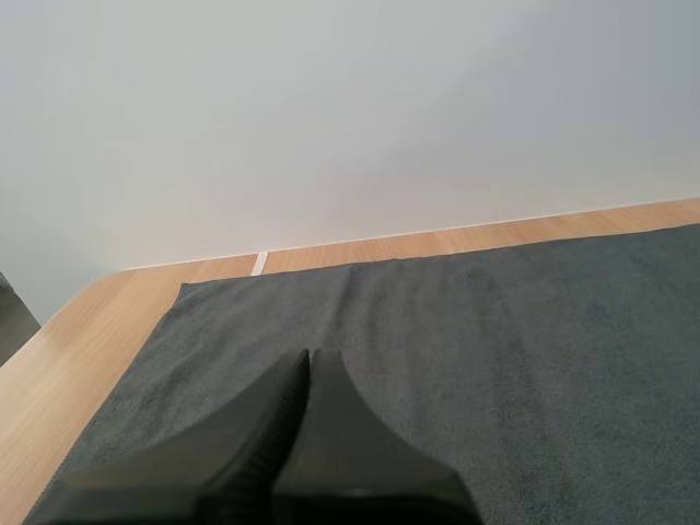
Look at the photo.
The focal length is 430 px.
The point at [616, 401] or the point at [252, 290], farther from camera?
=> The more distant is the point at [252, 290].
Which would the camera see as farther away: the point at [531, 106] or the point at [233, 376]?
=> The point at [531, 106] is further.
How far is the point at [135, 361] from me, looking through this camera?
=> Depth: 36.0 centimeters.
Depth to the point at [399, 336], please.
=> It's about 33.5 centimeters away.
Straight-line distance, the point at [531, 106] to the point at [399, 336]?
=> They're about 26.5 centimeters apart.
